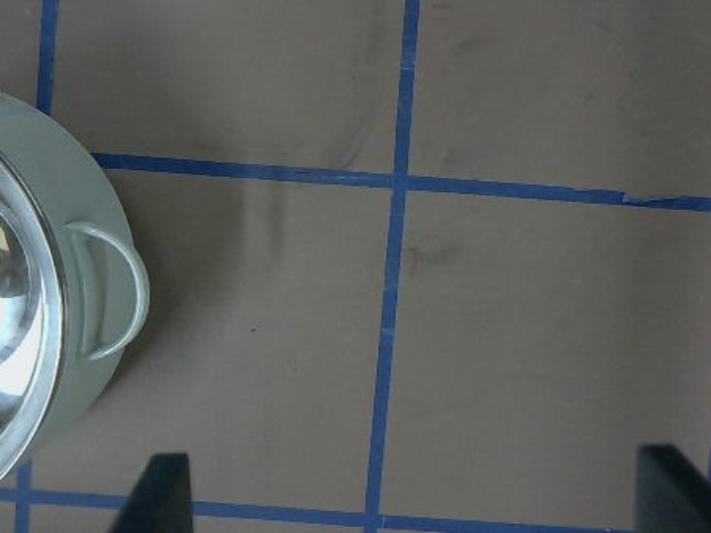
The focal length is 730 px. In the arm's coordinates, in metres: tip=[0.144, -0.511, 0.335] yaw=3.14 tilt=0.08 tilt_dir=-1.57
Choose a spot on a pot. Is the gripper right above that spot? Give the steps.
Pot: at (43, 335)
Spot straight below the gripper: (373, 270)
Offset right in the picture ≈ -0.172 m
Offset up in the picture ≈ -0.014 m
Picture right, in the arm's axes = (cos(yaw), sin(yaw)) = (cos(3.14), sin(3.14)) = (-1.000, 0.002)
Picture up, in the arm's axes = (-sin(yaw), cos(yaw)) = (-0.002, -1.000)
Move = offset right * picture right + offset up * picture up = -0.172 * (-1.000, 0.002) + (-0.014) * (-0.002, -1.000) = (0.172, 0.014) m
Target = tip + move = (0.144, -0.511) + (0.172, 0.014) = (0.316, -0.497) m
Length of the move = sqrt(0.172^2 + 0.014^2) = 0.173 m
Lined up (within 0.02 m)? 0.173 >= 0.02, so no
